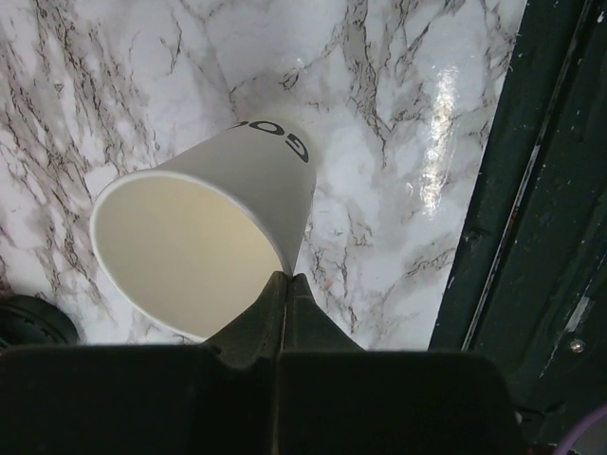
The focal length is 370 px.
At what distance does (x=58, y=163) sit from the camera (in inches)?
10.49

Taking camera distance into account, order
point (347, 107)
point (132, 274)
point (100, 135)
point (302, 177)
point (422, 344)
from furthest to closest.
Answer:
point (422, 344), point (100, 135), point (347, 107), point (302, 177), point (132, 274)

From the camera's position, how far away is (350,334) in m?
0.322

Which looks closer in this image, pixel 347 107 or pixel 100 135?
pixel 347 107

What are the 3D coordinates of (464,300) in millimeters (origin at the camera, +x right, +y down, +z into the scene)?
(126, 55, 294)

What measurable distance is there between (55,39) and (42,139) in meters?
0.071

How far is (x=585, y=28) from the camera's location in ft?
0.641

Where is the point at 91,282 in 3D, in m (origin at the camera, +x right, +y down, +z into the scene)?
(-0.188, 0.044, 0.322)

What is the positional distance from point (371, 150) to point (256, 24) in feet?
0.327

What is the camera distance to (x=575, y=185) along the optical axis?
236 mm

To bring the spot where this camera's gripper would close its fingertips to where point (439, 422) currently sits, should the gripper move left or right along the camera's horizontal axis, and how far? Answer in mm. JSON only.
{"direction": "right", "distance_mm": 17}

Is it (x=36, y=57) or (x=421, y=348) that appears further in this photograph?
(x=421, y=348)

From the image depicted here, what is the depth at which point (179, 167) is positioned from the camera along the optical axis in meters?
0.136

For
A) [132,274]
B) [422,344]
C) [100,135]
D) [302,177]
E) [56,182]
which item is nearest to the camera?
[132,274]

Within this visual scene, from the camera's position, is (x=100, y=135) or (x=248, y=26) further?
(x=100, y=135)

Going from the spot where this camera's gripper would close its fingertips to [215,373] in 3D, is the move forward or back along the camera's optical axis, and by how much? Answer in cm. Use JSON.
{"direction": "back", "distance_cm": 10.8}

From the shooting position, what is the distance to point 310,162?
0.223m

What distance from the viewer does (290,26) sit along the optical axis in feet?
0.678

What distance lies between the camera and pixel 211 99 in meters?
0.232

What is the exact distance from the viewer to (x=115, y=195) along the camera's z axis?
14.1cm

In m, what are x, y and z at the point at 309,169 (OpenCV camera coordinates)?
(0.002, -0.036, 0.216)

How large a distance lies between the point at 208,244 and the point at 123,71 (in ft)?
0.420

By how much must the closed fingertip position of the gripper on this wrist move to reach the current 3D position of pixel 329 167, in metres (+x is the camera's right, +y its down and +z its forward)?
(0.022, -0.062, 0.098)

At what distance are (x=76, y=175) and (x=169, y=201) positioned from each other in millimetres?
144

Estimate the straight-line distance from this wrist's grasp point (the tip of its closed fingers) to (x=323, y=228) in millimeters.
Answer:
125

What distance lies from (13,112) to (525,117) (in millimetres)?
333

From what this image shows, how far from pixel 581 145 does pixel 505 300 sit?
0.407 feet
